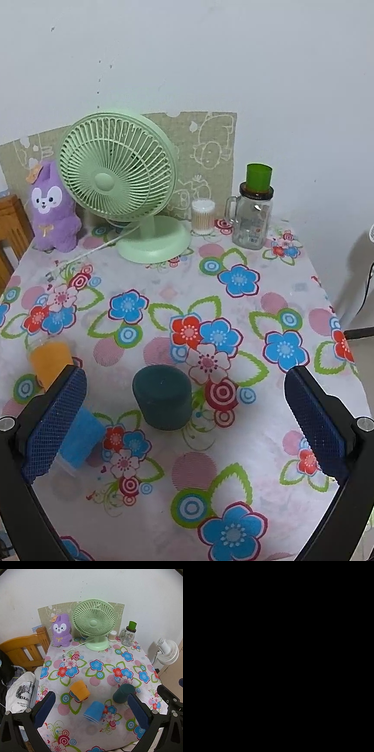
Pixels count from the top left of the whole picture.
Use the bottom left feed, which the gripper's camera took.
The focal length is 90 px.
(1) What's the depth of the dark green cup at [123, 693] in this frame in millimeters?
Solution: 271 millimeters
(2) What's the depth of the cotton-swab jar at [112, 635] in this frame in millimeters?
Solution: 579 millimeters
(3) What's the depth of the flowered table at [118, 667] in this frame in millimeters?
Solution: 470 millimeters
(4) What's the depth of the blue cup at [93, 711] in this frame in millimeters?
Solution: 277 millimeters
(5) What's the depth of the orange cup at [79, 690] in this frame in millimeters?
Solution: 331 millimeters
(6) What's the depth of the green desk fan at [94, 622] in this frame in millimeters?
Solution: 353 millimeters
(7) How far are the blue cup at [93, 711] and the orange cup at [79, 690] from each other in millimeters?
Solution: 98 millimeters
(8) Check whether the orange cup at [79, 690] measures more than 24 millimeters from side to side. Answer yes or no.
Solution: yes
